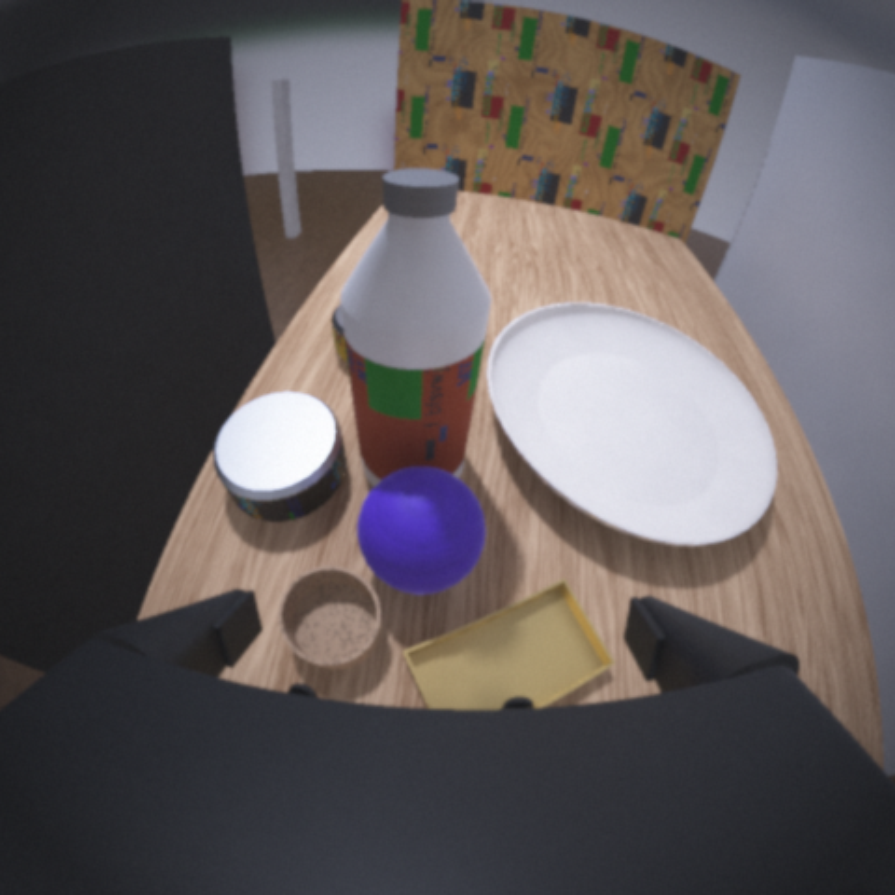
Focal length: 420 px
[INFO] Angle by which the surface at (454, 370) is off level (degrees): 90 degrees
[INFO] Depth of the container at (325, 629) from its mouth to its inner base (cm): 2.0 cm
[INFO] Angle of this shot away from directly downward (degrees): 39 degrees
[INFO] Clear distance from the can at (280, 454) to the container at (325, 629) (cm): 4.3 cm
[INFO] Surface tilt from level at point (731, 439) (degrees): 22 degrees
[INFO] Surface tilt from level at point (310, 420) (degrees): 0 degrees
